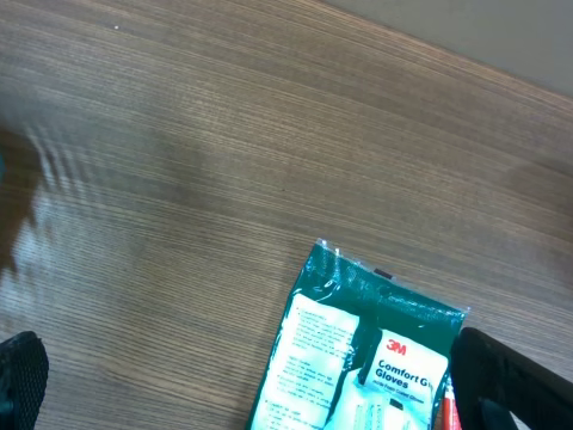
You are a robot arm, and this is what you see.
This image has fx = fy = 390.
Getting the TCP in line with the green package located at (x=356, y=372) takes 79 millimeters to the right and 154 millimeters down.
To be level with the green package, the gripper must still advance 132 millimeters.
